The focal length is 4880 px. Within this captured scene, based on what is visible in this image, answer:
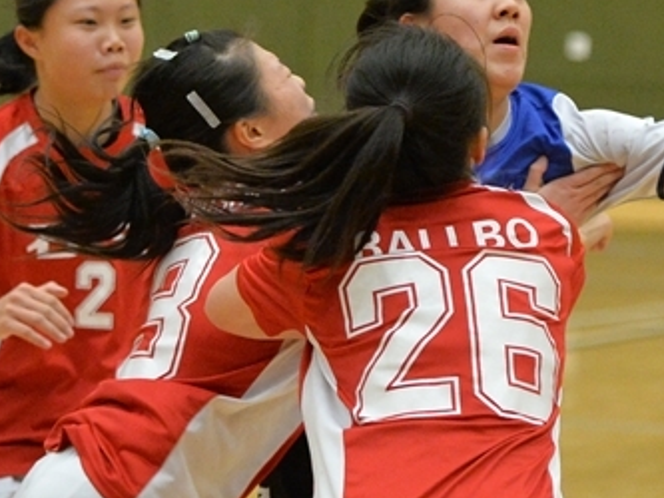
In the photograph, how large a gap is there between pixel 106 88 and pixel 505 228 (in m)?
2.44

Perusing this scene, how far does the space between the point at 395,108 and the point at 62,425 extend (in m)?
1.06

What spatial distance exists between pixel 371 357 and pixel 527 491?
258 millimetres

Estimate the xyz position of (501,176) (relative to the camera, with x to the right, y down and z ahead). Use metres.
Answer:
(0.27, -0.12, 7.83)

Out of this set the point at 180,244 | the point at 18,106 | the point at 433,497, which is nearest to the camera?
the point at 433,497

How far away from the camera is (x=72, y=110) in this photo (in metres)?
8.62

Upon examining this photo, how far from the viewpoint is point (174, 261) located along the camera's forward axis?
23.1ft

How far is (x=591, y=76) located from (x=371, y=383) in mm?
32925

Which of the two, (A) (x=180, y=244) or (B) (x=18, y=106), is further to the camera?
(B) (x=18, y=106)

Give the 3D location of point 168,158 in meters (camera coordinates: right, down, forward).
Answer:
(-0.23, -0.13, 6.91)

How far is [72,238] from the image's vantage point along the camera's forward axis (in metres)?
7.10

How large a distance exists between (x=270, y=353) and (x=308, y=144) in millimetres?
724

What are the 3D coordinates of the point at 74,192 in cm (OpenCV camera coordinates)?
(-37, -8, 712)

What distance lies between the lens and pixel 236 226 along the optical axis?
6.22m

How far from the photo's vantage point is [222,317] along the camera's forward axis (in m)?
6.48

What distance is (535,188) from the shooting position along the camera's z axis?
25.4ft

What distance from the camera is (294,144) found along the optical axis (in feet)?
20.3

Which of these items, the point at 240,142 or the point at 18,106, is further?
the point at 18,106

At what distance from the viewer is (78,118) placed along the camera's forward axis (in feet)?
28.4

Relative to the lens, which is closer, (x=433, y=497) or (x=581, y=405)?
(x=433, y=497)

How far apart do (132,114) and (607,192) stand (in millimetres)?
781

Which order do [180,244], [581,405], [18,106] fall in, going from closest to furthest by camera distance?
[180,244] < [18,106] < [581,405]

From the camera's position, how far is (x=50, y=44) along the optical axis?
8504 mm
